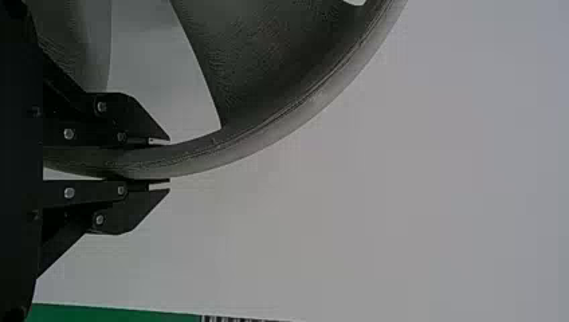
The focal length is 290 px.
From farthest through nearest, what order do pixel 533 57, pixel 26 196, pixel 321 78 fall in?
1. pixel 533 57
2. pixel 321 78
3. pixel 26 196

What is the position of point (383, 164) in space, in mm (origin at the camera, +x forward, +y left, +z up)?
(258, -87, -1)

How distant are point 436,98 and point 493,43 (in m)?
0.07

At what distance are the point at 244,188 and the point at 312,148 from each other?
0.230ft

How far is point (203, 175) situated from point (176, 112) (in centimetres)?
6.1

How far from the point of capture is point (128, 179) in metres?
0.13

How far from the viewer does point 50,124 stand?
0.10 metres

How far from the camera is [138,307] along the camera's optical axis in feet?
0.89

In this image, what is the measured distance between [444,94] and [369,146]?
80 mm

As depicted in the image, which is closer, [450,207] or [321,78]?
[321,78]

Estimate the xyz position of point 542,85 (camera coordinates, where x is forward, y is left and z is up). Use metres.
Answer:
(0.251, -0.225, 0.069)

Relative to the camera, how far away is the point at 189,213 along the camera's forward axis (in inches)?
10.36

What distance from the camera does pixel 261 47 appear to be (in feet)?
0.45

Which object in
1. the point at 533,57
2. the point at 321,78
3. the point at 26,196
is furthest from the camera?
the point at 533,57

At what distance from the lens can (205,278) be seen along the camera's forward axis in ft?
0.88

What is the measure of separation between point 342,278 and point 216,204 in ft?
0.44

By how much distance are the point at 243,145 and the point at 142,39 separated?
0.654 feet

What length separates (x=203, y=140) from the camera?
12.1cm

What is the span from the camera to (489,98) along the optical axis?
0.829ft

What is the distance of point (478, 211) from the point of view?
0.855 feet

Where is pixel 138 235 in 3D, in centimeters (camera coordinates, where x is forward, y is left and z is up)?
(26.5, 13.5, -6.6)

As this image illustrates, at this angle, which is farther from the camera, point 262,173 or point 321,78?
point 262,173

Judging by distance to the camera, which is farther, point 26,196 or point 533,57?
point 533,57
